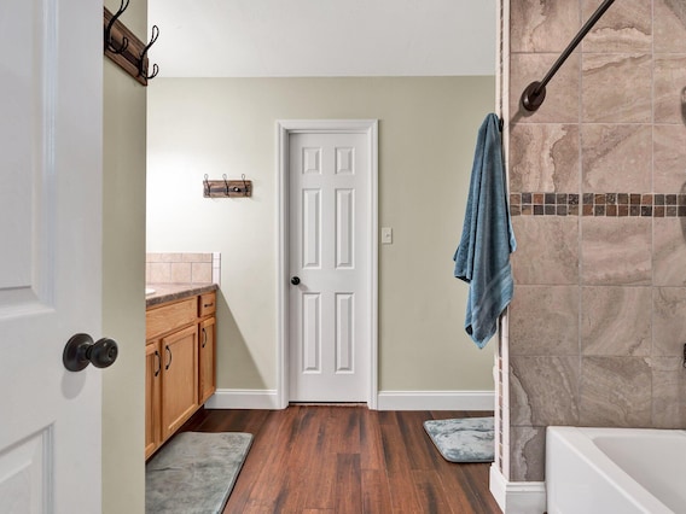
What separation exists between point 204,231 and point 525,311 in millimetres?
2230

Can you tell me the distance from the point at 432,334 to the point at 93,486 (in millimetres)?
2408

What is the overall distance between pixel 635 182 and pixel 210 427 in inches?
105

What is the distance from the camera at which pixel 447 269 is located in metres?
2.87

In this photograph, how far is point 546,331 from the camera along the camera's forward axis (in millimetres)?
1615

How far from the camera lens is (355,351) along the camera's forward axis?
9.70 feet

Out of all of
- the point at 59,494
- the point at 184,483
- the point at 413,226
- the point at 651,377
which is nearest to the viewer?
the point at 59,494

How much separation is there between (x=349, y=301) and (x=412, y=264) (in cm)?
54

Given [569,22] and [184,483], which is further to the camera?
[184,483]

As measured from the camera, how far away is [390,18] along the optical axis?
7.34ft

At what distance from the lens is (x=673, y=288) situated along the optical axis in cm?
158

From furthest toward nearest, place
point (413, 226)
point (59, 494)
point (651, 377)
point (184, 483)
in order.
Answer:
point (413, 226), point (184, 483), point (651, 377), point (59, 494)

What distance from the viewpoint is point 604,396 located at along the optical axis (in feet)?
5.22

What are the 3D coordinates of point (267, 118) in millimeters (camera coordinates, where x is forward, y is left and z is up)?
(2902, 550, 1010)

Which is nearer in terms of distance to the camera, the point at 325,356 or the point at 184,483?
the point at 184,483

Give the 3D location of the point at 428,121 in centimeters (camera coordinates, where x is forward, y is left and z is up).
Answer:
(288, -62, 99)

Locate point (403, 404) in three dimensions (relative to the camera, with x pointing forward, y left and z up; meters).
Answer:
(2.84, -0.44, -1.06)

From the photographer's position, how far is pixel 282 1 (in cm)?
209

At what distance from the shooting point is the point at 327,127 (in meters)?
2.89

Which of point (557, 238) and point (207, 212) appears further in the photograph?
point (207, 212)

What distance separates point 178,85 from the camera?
2.92 m

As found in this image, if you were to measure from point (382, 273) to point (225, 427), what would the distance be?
147 centimetres

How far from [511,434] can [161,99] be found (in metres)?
3.07
